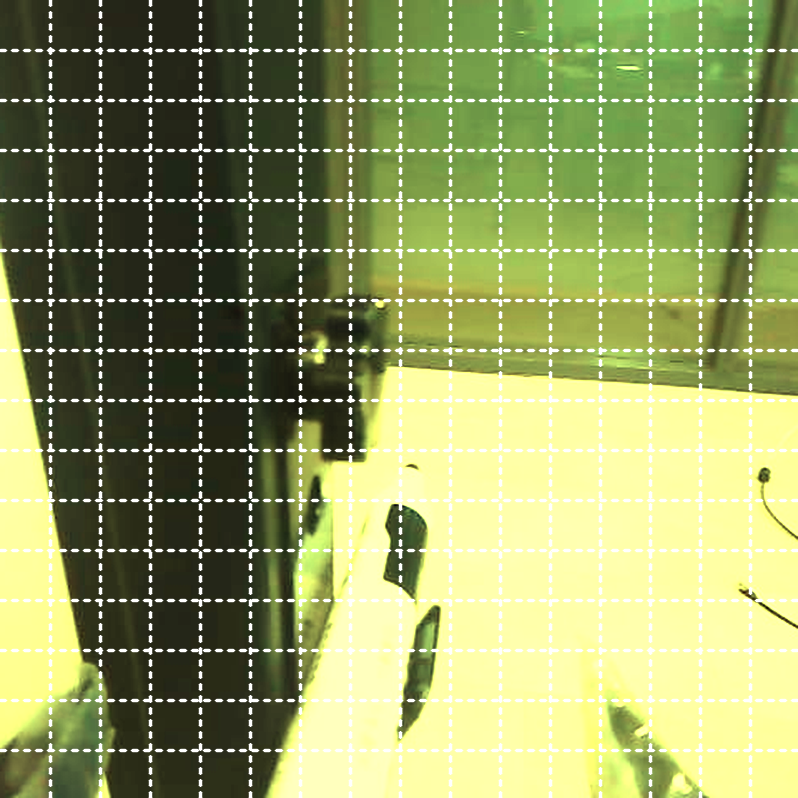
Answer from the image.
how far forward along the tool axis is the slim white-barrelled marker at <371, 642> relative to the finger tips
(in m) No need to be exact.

0.02

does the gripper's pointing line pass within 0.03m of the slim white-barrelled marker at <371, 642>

Yep.

